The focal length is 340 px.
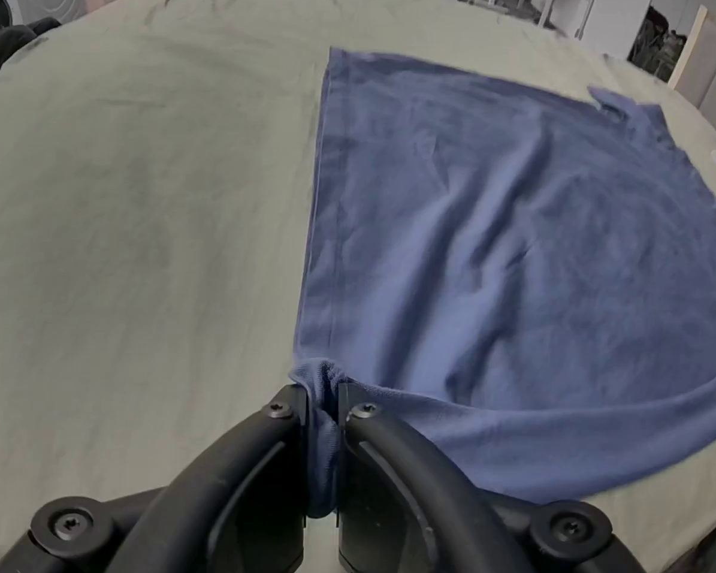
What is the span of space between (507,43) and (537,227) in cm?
53.9

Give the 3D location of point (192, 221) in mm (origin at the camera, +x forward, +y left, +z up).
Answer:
(199, 106, 40)

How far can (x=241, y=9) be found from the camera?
0.450m

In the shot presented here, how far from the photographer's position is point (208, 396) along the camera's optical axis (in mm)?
151

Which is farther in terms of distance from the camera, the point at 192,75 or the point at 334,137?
the point at 192,75

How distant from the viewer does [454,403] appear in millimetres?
159

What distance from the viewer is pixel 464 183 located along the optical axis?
247 millimetres

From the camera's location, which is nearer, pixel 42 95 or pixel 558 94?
pixel 42 95

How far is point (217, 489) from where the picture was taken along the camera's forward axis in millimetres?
59

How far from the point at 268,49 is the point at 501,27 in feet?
1.948

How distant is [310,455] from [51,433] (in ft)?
0.486

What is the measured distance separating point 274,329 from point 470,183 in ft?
0.594

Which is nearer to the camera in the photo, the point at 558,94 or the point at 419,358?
the point at 419,358

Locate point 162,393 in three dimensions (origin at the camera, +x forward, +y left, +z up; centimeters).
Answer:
(14.6, 9.4, -5.6)

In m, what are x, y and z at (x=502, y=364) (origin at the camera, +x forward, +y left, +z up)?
(0.175, -0.079, -0.044)

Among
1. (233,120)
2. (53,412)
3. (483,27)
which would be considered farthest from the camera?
(483,27)

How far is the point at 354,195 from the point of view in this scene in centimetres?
22.8

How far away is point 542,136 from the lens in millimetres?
305

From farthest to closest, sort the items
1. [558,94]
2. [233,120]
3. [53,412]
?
1. [558,94]
2. [233,120]
3. [53,412]

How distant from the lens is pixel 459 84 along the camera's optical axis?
13.42 inches

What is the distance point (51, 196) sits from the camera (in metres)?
0.189

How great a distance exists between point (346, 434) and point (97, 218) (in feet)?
0.724

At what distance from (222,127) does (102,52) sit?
359 millimetres
